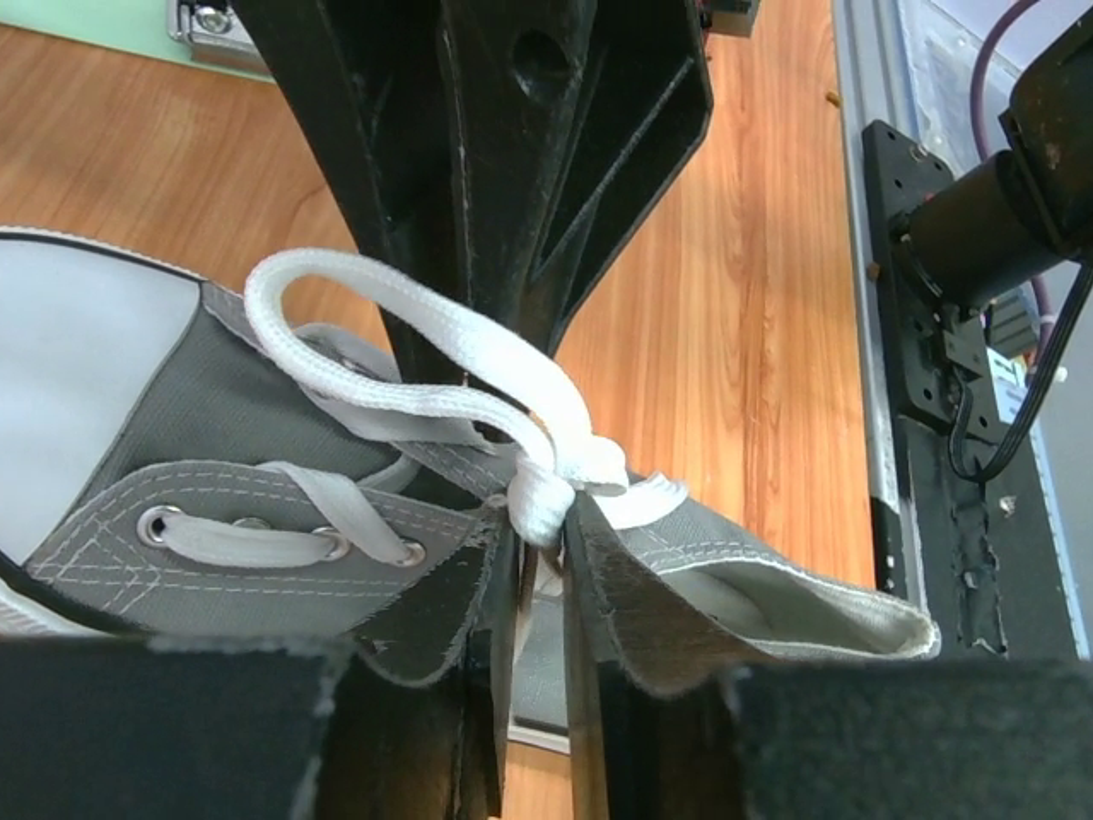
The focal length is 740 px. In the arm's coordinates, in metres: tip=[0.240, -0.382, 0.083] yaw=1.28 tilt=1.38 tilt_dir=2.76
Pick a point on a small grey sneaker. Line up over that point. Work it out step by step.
Small grey sneaker: pixel (140, 460)
Where the gripper would land: (542, 503)
Offset right in the picture ~ -0.075 m
Offset up in the picture ~ 0.006 m
Picture right, in the arm's axes = (cos(yaw), sin(yaw)) = (cos(1.28), sin(1.28)) = (0.287, 0.958)
Picture up, in the arm's axes = (-sin(yaw), cos(yaw)) = (-0.958, 0.287)
Move = offset right * picture right + offset up * picture up = -0.075 * (0.287, 0.958) + 0.006 * (-0.958, 0.287) = (-0.027, -0.070) m
Goal = tip + move = (0.240, -0.382) + (-0.027, -0.070) = (0.213, -0.452) m
Distance to move = sqrt((-0.027)**2 + (-0.070)**2) = 0.075 m
Lined up to begin with (within 0.02 m)? 0.075 >= 0.02, so no
